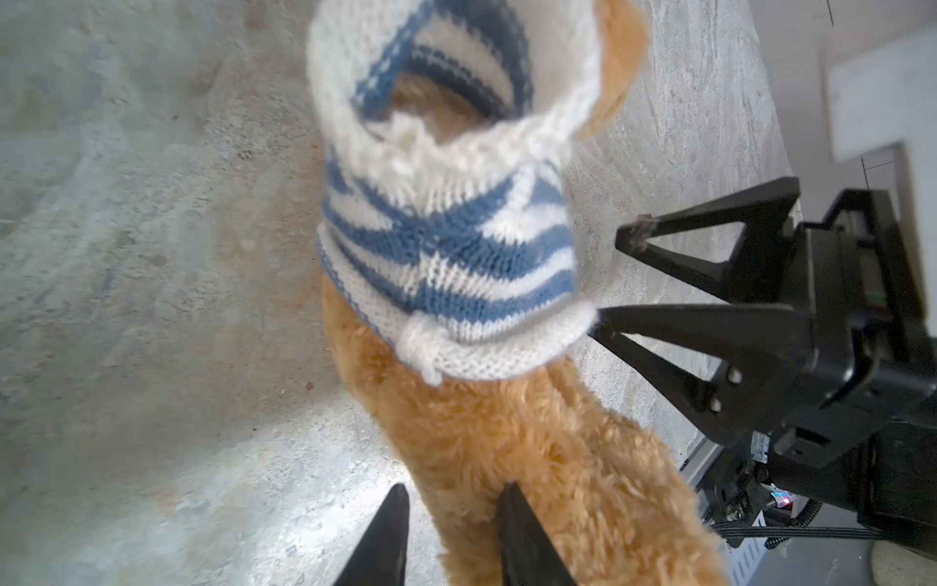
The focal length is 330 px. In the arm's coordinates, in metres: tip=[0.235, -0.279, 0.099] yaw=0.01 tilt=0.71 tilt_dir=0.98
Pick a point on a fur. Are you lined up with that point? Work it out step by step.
Fur: at (532, 446)
Where the gripper would land, going straight down: (449, 501)
Gap right in the image ≈ 0.018 m
Gap up in the image ≈ 0.016 m
Image right, in the arm's axes = (cos(yaw), sin(yaw)) = (cos(0.01), sin(0.01)) = (1.000, 0.010)
Image up, in the arm's axes = (-sin(yaw), cos(yaw)) = (-0.010, 1.000)
Move = gap right * image right + gap up * image up = 0.018 * (1.000, 0.010) + 0.016 * (-0.010, 1.000) = (0.018, 0.016) m
Target = tip + move = (0.235, -0.279) + (0.018, 0.016) = (0.253, -0.263) m
Length of the move = sqrt(0.018^2 + 0.016^2) = 0.024 m
Lined up (within 0.02 m)? 0.024 >= 0.02, so no
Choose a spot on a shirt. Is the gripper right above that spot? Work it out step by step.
Shirt: at (445, 254)
Where the gripper would land, going straight down: (449, 501)
Gap right in the image ≈ -0.014 m
Gap up in the image ≈ 0.059 m
Image right, in the arm's axes = (cos(yaw), sin(yaw)) = (cos(0.01), sin(0.01)) = (1.000, 0.010)
Image up, in the arm's axes = (-sin(yaw), cos(yaw)) = (-0.010, 1.000)
Move = gap right * image right + gap up * image up = -0.014 * (1.000, 0.010) + 0.059 * (-0.010, 1.000) = (-0.015, 0.059) m
Target = tip + move = (0.235, -0.279) + (-0.015, 0.059) = (0.220, -0.220) m
Length of the move = sqrt((-0.015)^2 + 0.059^2) = 0.061 m
Lined up (within 0.02 m)? 0.061 >= 0.02, so no
